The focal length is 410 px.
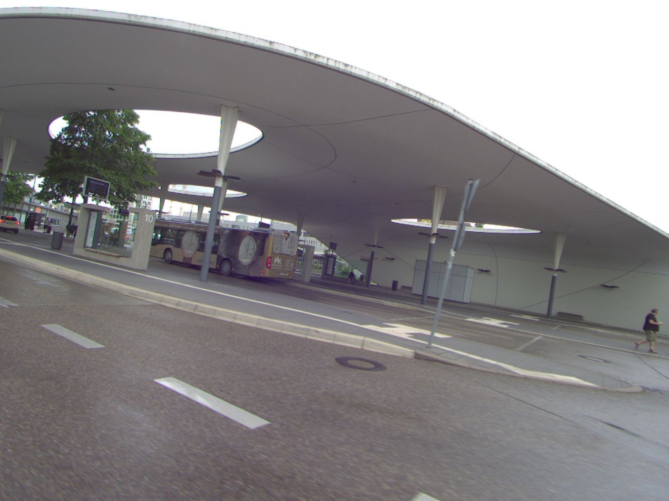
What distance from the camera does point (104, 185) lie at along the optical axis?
65.8 feet

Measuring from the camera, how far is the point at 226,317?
29.4ft

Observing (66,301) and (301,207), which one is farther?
(301,207)

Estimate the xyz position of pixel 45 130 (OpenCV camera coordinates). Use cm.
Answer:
(-2019, -805, 2799)

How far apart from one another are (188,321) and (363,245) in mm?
45860

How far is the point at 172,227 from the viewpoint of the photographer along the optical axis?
27.7 meters

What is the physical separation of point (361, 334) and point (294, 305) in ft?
15.7

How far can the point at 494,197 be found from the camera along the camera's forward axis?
24.8 meters

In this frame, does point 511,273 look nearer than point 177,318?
No

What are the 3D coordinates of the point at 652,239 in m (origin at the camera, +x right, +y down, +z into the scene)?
(23.25, -0.73, 31.62)

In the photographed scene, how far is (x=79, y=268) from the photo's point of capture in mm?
14011

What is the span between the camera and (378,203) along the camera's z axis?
3206 centimetres

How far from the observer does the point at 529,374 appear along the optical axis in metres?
8.13

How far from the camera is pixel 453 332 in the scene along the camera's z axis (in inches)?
542

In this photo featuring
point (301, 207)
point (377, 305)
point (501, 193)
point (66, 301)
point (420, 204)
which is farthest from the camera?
point (301, 207)

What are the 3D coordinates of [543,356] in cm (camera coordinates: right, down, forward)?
(556, 272, 1126)

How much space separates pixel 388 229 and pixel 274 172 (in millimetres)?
21884

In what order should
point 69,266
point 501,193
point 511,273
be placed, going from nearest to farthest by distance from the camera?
point 69,266, point 501,193, point 511,273

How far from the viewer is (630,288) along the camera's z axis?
127ft

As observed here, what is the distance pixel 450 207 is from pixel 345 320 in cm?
2056

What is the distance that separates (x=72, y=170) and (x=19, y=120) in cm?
684

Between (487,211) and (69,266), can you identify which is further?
(487,211)

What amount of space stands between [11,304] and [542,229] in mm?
32979
